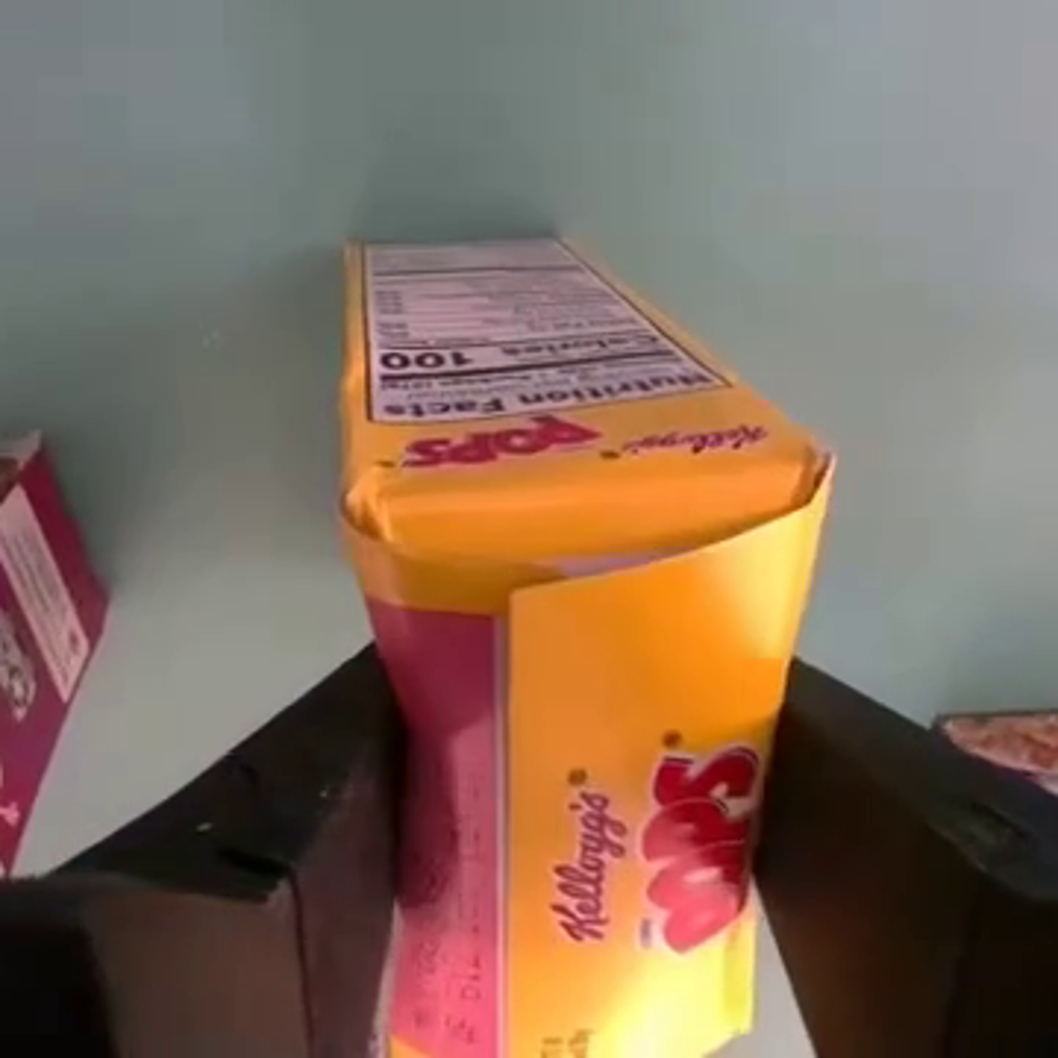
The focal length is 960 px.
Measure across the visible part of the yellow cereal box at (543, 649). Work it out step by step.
Actual size ≈ 3.6 cm
Edges: (380, 649), (792, 649)
Size in pixels = 792 - 380 = 412 px
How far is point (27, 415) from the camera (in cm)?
18.5
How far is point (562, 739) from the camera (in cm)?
7.9
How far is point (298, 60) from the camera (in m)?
0.166
